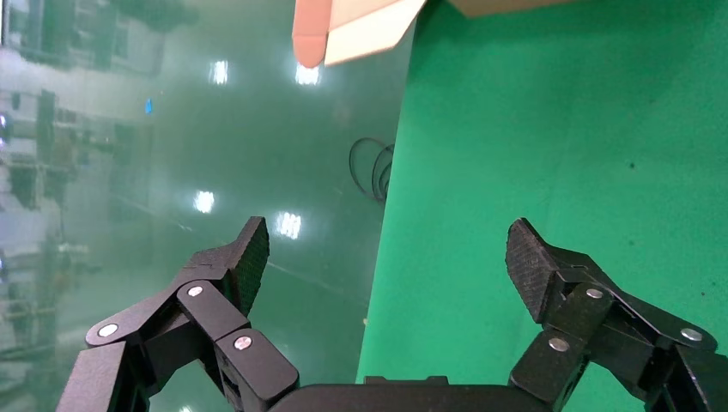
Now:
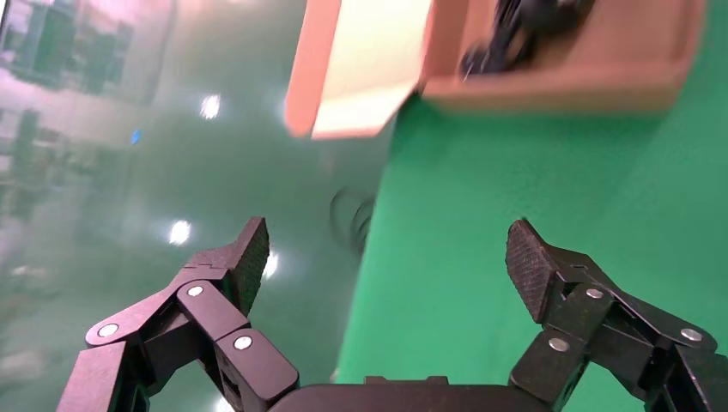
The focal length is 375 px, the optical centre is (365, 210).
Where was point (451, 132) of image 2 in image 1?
[475, 43]
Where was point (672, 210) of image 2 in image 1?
out of view
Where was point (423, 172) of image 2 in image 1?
[447, 92]
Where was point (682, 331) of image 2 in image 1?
on the gripper
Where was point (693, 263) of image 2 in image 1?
out of view
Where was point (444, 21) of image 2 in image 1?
out of view
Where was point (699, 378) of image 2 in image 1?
on the gripper
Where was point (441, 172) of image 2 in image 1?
[467, 90]
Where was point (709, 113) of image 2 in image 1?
out of view
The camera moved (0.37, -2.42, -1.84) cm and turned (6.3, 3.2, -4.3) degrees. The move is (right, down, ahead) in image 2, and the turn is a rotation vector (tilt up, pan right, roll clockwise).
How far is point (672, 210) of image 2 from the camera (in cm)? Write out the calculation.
Match in image 1: out of view, so can't triangulate
Depth ~ 24.9 cm
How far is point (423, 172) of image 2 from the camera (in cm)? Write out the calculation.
Match in image 1: (447, 92)
Lens distortion: small
Corrected for the turn = (447, 92) rotated by (-6.3, -3.2, 4.3) degrees = (430, 142)
Disparity in y = 142 - 172 = -30 px
Pixels from centre = 142 - 210 = -68 px
Depth = (focal length * move down - pixels from centre * move ahead) / disparity = (375 * (-2.42) - (-68) * (-1.84)) / (-30) = (-907.5 - 125.12) / (-30) = -1032.62 / (-30) = 34.4 cm
